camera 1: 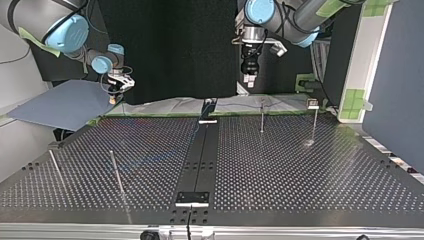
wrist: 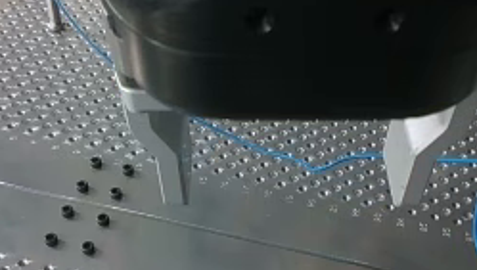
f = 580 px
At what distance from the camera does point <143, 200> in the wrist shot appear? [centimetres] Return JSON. {"estimate_cm": 50.0}
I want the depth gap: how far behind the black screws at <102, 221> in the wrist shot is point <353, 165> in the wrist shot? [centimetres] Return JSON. {"estimate_cm": 7.8}
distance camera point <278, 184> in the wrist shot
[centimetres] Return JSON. {"estimate_cm": 52.9}
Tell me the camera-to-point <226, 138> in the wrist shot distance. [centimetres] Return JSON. {"estimate_cm": 56.9}
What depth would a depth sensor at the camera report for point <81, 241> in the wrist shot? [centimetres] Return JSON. {"estimate_cm": 46.2}
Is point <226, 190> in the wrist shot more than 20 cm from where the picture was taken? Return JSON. {"estimate": true}
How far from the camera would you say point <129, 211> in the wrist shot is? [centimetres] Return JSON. {"estimate_cm": 49.0}
